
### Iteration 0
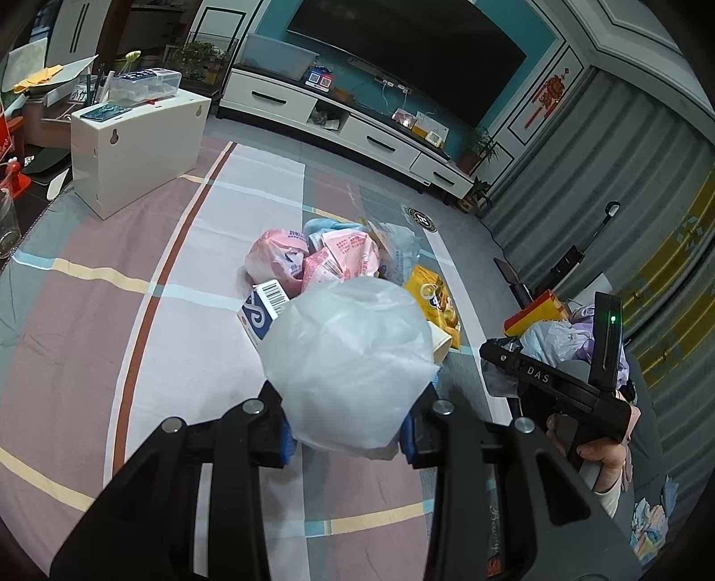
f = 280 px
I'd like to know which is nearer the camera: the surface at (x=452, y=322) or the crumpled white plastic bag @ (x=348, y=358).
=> Looks like the crumpled white plastic bag @ (x=348, y=358).

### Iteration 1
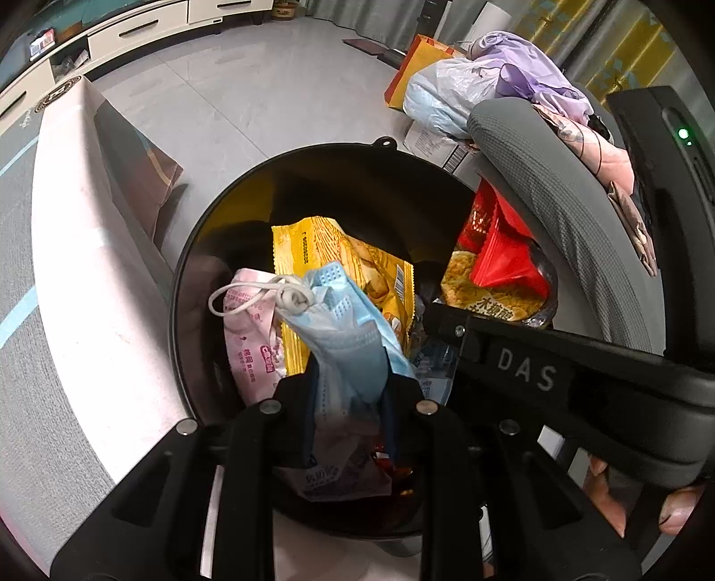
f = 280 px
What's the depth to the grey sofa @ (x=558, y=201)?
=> Around 1.2 ft.
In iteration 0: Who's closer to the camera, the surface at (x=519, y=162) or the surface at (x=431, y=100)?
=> Closer: the surface at (x=431, y=100)
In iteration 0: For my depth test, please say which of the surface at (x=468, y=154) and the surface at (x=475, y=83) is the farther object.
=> the surface at (x=468, y=154)
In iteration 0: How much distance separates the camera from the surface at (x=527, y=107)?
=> It's roughly 5.6 ft from the lens.
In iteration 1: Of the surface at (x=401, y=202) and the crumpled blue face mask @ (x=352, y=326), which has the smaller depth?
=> The crumpled blue face mask @ (x=352, y=326) is in front.
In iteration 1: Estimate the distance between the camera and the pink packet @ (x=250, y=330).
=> I'd estimate 0.5 ft.
